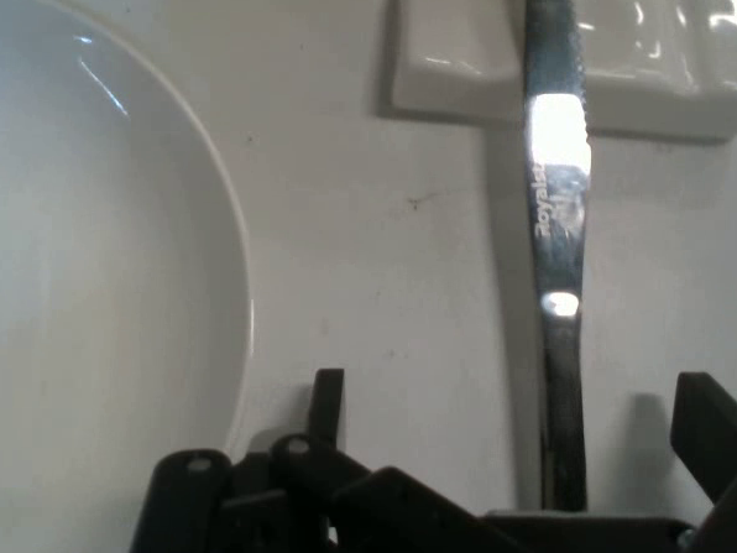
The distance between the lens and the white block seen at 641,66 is 8.1in.
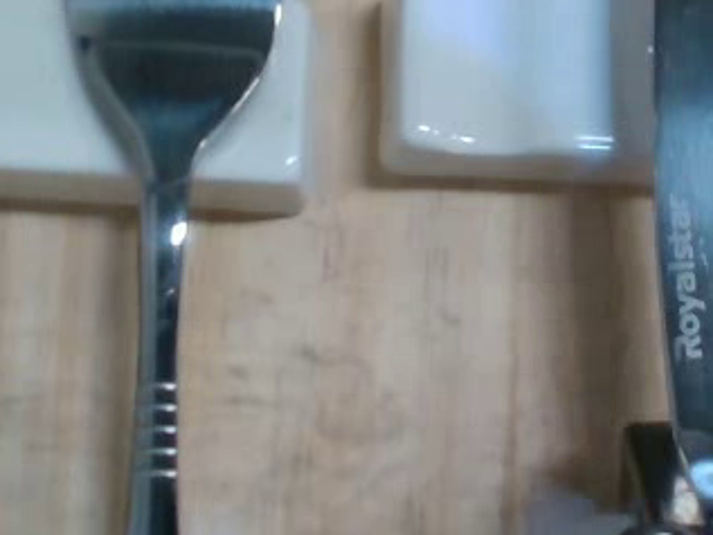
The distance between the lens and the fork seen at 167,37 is 8.3in.
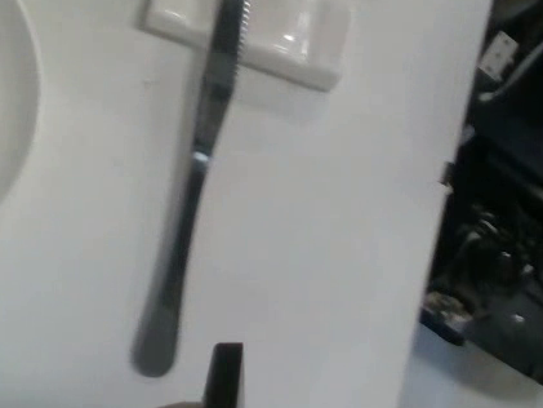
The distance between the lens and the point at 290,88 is 16.5in.
